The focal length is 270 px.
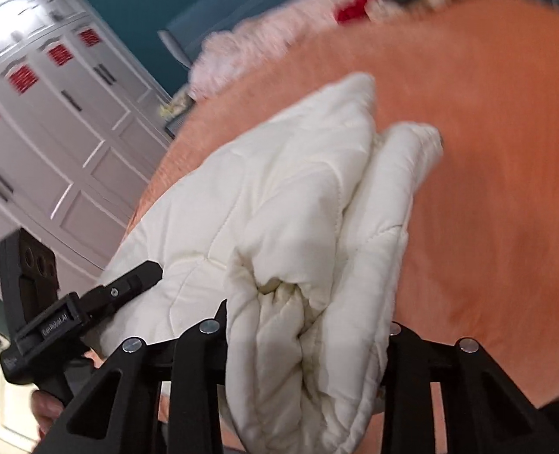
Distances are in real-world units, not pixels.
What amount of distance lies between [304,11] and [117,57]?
5.412 ft

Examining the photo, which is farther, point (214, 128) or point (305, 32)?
point (305, 32)

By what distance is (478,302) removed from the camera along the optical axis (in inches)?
7.19

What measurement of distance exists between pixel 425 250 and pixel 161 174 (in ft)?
3.313

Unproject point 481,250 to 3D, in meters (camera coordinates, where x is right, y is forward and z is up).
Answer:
(0.195, 0.203, -0.028)

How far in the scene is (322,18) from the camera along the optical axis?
39.97 inches

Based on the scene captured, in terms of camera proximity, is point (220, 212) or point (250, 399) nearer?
point (250, 399)

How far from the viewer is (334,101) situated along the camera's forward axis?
0.520 ft

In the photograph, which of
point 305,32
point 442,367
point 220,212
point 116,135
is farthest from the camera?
point 116,135

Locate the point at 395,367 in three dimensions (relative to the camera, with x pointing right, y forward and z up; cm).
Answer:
(3.3, 6.5, -4.2)

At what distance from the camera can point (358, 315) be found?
0.265 ft

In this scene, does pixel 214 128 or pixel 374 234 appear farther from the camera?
pixel 214 128

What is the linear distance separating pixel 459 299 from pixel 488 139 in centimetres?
22.0

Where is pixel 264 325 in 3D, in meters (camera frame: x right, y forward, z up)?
(-0.005, 0.083, -0.032)

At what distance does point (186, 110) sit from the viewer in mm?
1825

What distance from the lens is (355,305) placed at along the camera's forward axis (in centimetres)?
8.4

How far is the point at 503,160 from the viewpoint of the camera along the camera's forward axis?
0.745 ft

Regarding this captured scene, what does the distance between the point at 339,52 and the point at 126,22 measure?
2.020 m

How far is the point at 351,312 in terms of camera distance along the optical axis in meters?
0.082

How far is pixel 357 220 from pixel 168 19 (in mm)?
2253

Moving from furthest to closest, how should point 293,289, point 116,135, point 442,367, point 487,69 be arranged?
point 116,135 > point 487,69 > point 293,289 > point 442,367

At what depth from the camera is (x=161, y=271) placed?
16.6 centimetres
